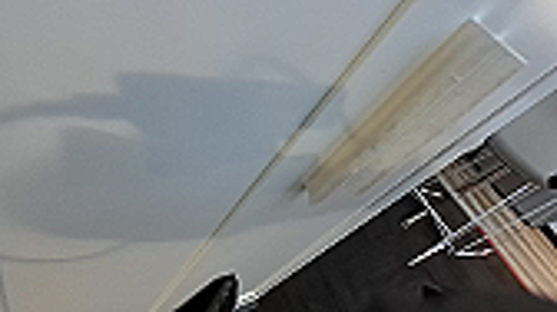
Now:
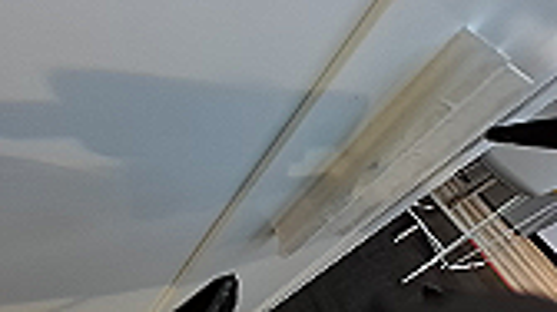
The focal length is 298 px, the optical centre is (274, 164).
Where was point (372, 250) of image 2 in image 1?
[381, 233]
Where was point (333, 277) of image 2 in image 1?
[342, 254]
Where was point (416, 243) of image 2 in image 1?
[423, 228]
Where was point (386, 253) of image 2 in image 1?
[394, 237]
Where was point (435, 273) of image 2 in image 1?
[442, 259]
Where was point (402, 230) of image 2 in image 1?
[409, 217]
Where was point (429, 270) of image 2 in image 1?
[436, 253]
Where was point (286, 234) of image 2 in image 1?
[316, 186]
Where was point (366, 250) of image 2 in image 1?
[375, 232]
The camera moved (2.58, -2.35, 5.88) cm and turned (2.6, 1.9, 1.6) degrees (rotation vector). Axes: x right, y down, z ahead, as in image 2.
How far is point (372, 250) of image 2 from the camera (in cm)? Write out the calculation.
Same point in image 1: (381, 233)
Lens distortion: small
Without the rotation = (381, 233) rotated by (-2.6, -1.9, -1.6) degrees = (373, 244)
Shift in y = 244 - 250 = -6 px, too small to triangulate
Depth ≈ 170.2 cm
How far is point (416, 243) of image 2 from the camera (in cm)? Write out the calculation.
Same point in image 1: (423, 228)
Lens distortion: small
Without the rotation = (423, 228) rotated by (-2.6, -1.9, -1.6) degrees = (414, 237)
Shift in y = 237 - 243 = -6 px, too small to triangulate
Depth ≈ 196.5 cm
